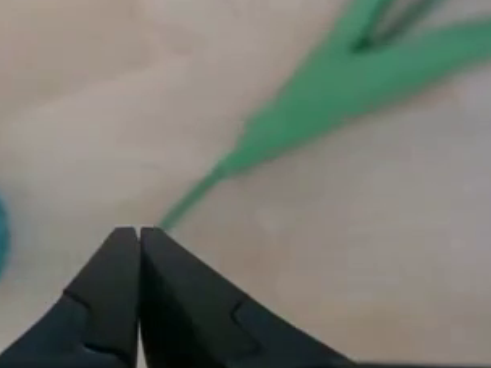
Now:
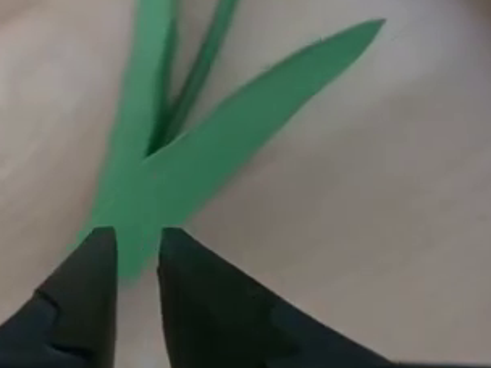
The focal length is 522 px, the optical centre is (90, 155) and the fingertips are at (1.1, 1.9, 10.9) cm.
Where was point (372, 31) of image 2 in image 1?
out of view
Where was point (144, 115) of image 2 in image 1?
[350, 34]
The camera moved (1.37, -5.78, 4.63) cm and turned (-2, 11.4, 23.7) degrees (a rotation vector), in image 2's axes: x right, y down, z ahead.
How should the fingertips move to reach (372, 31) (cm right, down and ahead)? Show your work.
In image 1: out of view, so can't triangulate
Depth by eye ~ 12.8 cm
Right of the camera = (x - centre x) * depth / focal length = (372 - 90) * 12.8 / 522 = 6.9 cm
Down from the camera = (y - centre y) * depth / focal length = (31 - 155) * 12.8 / 522 = -3.0 cm
From the fingertips = (right, down, depth) - fingertips = (6.9, -3.0, 12.8) - (1.1, 1.9, 10.9) = (5.8, -4.9, 1.9) cm
Between the fingers? no
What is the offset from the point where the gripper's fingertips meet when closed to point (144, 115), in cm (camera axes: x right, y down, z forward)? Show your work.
In image 1: (350, 34)
Lens distortion: small
Corrected for the turn = (350, 34) rotated by (2, -11.4, -23.7) degrees = (167, -46)
Shift in y = -46 - 115 = -161 px
Pixels from centre = -46 - 155 = -201 px
Depth = (focal length * move down - pixels from centre * move ahead) / shift = (522 * (-5.78) - (-201) * 4.63) / (-161) = (-3017.16 - (-930.63)) / (-161) = -2086.53 / (-161) = 13.0 cm
Right of the camera = (x - centre x) * depth / focal length = (144 - 90) * 13.0 / 522 = 1.3 cm
Down from the camera = (y - centre y) * depth / focal length = (115 - 155) * 13.0 / 522 = -1.0 cm
From the fingertips = (right, down, depth) - fingertips = (1.3, -1.0, 13.0) - (1.1, 1.9, 10.9) = (0.2, -2.9, 2.1) cm
Between the fingers? no
